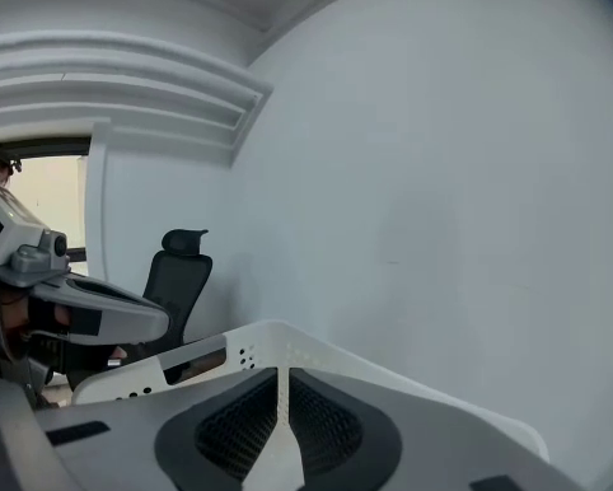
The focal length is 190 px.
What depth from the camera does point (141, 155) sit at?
942 millimetres

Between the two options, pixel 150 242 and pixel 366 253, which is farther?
pixel 150 242

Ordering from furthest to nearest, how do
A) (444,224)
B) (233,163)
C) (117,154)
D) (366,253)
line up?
1. (233,163)
2. (117,154)
3. (366,253)
4. (444,224)

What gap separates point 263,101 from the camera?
1121 millimetres

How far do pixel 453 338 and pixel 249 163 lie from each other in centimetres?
139.2

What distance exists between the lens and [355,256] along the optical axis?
0.744 m

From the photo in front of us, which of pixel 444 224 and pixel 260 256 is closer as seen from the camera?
pixel 444 224

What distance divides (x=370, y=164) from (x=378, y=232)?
0.253 metres

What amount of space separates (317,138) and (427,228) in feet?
2.027

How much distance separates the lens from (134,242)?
97.0cm

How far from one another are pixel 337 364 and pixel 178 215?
138.9cm

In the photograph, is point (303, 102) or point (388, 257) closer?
point (388, 257)

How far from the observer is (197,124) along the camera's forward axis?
1173 millimetres

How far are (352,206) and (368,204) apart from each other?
6.4 centimetres

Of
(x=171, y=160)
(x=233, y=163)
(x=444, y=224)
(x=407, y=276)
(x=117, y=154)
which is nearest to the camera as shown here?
(x=444, y=224)

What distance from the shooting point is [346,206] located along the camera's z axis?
0.770 metres

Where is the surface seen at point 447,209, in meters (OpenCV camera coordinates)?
(0.428, -0.118, 0.533)

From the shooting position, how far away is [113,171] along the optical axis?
2.710ft

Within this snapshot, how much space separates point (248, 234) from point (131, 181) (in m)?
0.856

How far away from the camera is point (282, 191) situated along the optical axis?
1.015m

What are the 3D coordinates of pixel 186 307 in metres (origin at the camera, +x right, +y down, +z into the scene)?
(-0.600, 0.300, 0.818)

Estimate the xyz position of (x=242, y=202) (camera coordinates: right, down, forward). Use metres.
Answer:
(-0.441, -0.304, 1.291)

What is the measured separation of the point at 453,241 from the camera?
521 millimetres
